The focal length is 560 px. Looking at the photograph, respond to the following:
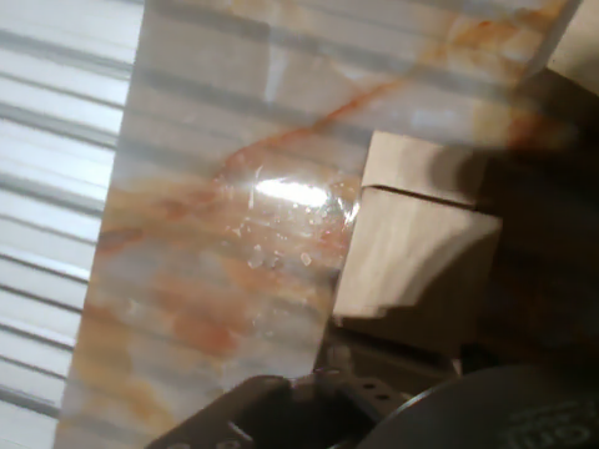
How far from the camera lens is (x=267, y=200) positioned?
0.354 meters

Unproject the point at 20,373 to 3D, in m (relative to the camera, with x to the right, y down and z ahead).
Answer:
(-0.184, 0.099, 0.378)

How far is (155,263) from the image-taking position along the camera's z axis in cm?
36.4

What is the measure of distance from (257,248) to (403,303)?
0.142m

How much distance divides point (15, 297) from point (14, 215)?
5.4cm

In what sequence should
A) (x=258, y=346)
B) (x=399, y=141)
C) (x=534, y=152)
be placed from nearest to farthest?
(x=399, y=141)
(x=534, y=152)
(x=258, y=346)

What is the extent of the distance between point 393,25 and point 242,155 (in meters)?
0.121

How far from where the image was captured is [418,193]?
0.945 ft

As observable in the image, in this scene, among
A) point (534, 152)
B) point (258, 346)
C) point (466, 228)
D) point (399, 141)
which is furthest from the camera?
point (258, 346)

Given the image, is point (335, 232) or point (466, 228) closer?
point (466, 228)

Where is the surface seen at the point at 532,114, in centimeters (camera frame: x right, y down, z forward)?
(13.9, -6.6, 33.5)

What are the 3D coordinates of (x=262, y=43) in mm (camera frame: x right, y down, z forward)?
(-23, -112, 349)

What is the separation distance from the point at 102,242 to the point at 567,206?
0.289 m

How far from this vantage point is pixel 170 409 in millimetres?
368

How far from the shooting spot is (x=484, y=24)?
1.099 feet

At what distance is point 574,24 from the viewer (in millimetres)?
276

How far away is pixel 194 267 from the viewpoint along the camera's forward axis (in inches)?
14.21

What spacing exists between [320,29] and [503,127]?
12.6 centimetres

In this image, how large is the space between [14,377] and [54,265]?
3.18 inches

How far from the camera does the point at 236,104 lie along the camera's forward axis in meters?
0.353

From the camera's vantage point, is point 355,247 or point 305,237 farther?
point 305,237

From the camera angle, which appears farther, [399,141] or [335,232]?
[335,232]

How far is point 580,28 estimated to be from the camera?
0.905 ft
